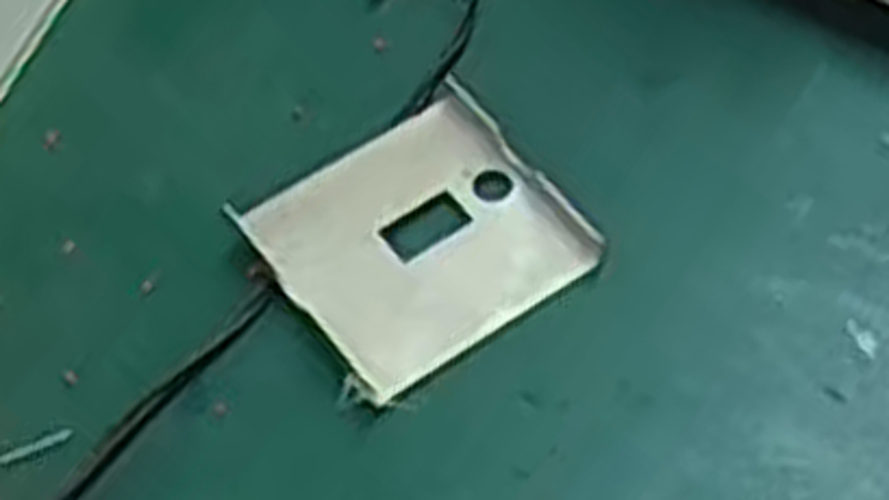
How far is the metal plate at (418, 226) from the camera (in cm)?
42.1
